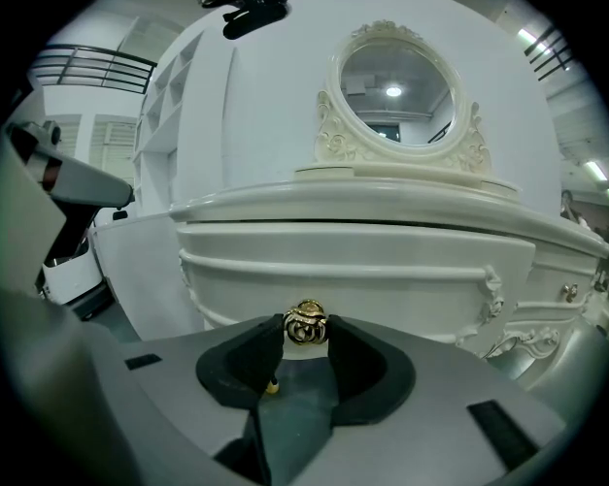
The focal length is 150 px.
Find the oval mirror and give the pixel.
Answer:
(394, 86)

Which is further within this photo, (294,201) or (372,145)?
(372,145)

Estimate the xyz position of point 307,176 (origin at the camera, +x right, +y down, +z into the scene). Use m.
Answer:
(0.008, -0.188, 0.391)

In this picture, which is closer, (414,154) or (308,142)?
(414,154)

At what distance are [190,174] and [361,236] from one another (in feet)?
2.431

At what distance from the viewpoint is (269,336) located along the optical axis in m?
0.077

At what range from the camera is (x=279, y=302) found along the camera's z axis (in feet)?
0.355

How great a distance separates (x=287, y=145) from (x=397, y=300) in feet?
2.082

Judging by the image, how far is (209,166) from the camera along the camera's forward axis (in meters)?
0.596

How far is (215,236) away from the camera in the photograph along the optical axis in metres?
0.112

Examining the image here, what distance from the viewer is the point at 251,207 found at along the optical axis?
124mm

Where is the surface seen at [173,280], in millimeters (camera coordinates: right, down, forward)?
(-550, 156, 487)

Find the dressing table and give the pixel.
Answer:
(381, 205)

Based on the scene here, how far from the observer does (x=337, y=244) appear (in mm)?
98

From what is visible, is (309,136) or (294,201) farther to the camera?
(309,136)

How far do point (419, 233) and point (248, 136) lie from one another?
77.7 cm

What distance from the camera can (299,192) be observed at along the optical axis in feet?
0.381

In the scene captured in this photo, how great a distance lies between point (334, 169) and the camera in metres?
0.363

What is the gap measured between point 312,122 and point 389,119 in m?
3.129
